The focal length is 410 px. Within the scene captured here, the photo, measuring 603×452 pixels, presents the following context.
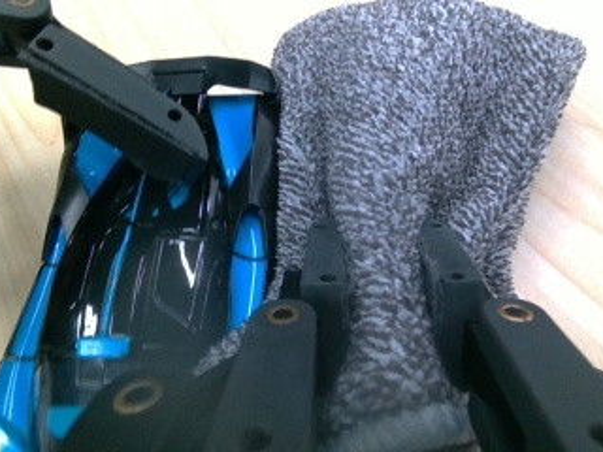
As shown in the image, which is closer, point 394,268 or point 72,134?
point 394,268

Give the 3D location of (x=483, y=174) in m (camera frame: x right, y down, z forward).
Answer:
(0.040, -0.012, 0.088)

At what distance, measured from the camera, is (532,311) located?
0.207 feet

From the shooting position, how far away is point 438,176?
85 mm

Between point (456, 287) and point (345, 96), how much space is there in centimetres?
5.0

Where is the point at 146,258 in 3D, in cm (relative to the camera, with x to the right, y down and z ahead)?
(-3.6, 0.8, 10.0)

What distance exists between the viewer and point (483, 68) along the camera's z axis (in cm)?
9.0

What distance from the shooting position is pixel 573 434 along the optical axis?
42 mm

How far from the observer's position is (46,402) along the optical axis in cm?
9.8

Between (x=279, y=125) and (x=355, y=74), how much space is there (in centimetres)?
2.5

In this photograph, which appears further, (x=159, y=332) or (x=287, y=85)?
(x=287, y=85)

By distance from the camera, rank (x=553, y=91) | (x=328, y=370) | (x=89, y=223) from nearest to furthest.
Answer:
(x=328, y=370) < (x=553, y=91) < (x=89, y=223)

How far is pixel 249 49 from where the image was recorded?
0.179 meters

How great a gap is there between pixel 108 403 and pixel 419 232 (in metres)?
0.059

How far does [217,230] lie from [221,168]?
0.75 inches

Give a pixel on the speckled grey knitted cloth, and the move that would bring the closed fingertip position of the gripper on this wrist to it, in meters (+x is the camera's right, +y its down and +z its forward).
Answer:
[432, 123], offset (0.008, -0.028, -0.027)

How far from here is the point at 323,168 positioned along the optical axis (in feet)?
0.309

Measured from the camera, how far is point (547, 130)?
8.9cm
